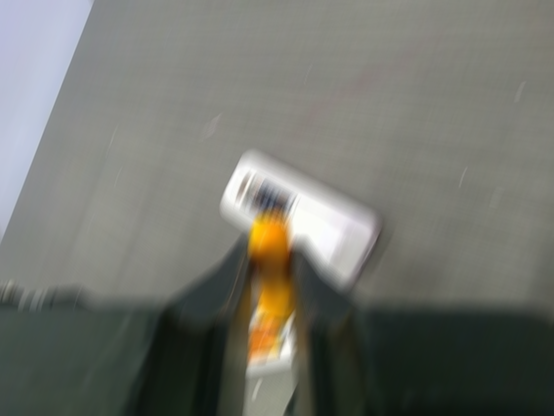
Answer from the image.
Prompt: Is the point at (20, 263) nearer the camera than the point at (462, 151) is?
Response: No

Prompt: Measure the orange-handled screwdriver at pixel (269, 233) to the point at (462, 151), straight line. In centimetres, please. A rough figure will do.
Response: 15 cm

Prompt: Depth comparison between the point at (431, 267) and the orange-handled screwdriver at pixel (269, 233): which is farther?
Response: The point at (431, 267)

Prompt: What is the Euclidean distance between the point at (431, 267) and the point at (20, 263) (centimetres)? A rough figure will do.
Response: 59 cm

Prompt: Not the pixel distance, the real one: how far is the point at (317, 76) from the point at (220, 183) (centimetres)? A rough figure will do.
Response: 13 cm

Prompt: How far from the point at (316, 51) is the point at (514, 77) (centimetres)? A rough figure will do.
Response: 15 cm

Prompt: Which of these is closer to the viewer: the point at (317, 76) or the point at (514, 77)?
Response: The point at (514, 77)

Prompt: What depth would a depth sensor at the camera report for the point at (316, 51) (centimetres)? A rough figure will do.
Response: 29 cm

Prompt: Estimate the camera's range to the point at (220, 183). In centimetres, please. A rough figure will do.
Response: 32 cm

